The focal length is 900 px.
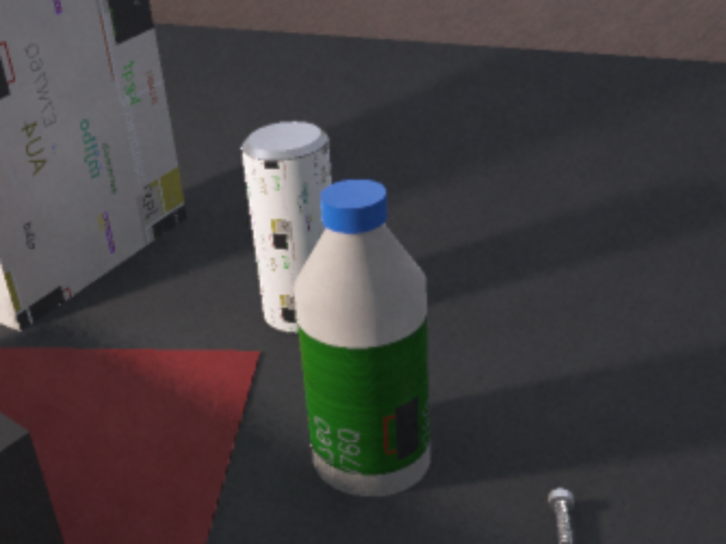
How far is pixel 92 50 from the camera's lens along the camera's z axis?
2.072 feet

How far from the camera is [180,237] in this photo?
2.428 feet

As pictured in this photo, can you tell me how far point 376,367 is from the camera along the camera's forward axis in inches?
17.25

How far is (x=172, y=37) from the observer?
4.114ft

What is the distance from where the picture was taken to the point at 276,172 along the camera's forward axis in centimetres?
54.4

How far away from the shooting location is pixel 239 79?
1074 millimetres

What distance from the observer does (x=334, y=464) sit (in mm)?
477

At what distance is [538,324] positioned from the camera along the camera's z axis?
0.61 metres
